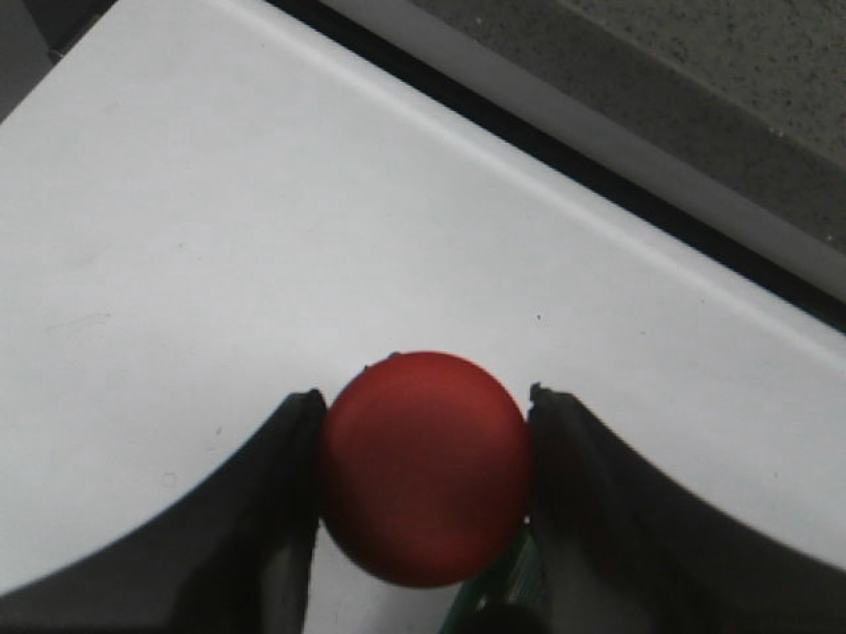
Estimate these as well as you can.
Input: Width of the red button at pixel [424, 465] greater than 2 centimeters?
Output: yes
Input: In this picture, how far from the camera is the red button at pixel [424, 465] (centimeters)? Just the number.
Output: 10.1
